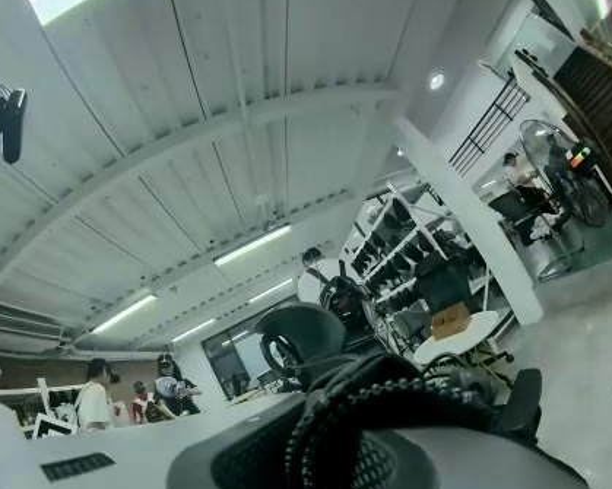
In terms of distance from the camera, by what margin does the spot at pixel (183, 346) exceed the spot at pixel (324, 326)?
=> 4.17 m
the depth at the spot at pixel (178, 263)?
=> 3.09 m
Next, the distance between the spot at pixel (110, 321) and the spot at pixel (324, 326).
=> 3.58 m
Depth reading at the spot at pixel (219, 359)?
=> 4.52 m
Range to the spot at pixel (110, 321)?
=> 2.43 m
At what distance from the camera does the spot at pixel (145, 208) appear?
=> 2.04 m
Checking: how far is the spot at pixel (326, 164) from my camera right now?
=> 3.02 m
